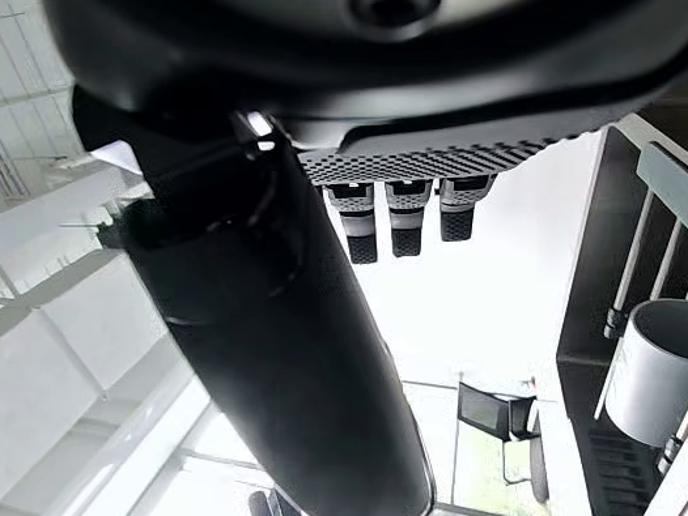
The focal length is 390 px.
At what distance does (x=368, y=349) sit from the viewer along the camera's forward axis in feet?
0.228

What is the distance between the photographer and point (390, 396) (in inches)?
2.88

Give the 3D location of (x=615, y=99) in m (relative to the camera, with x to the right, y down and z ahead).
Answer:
(0.036, -0.021, 0.053)

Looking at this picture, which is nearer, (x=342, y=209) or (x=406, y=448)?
(x=406, y=448)

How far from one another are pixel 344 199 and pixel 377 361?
100mm

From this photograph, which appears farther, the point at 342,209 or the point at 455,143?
the point at 342,209

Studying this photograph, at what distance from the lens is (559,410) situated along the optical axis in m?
0.549

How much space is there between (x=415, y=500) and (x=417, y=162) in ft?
0.253

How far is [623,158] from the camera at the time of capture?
1.479 ft

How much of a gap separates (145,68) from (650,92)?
2.52 inches

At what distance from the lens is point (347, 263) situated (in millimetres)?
70

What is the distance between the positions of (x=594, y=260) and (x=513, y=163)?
514 millimetres

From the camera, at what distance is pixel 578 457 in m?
0.468

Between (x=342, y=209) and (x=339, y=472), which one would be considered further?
(x=342, y=209)

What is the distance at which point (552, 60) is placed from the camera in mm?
48

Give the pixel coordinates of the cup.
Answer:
[659,378]

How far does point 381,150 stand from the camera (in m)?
0.067

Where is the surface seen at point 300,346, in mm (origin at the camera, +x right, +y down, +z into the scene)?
(-7, 14, 63)
